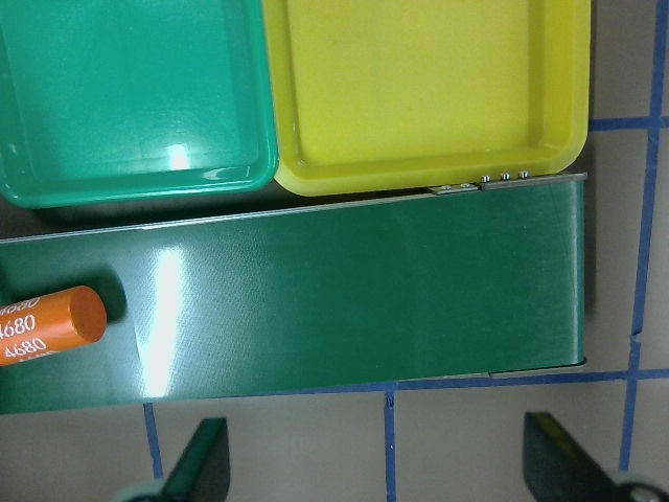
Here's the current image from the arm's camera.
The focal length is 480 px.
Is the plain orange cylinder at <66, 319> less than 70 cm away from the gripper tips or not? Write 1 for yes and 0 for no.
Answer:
1
